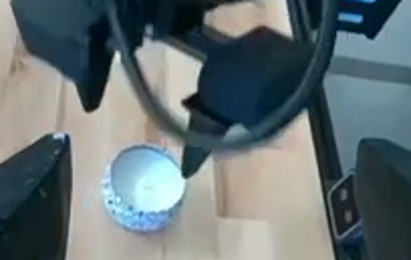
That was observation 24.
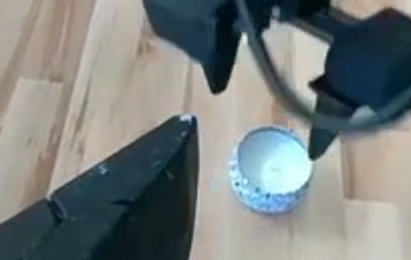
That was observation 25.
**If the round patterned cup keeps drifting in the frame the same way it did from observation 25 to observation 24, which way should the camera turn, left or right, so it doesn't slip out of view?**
left

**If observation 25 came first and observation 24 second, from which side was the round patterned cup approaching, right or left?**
right

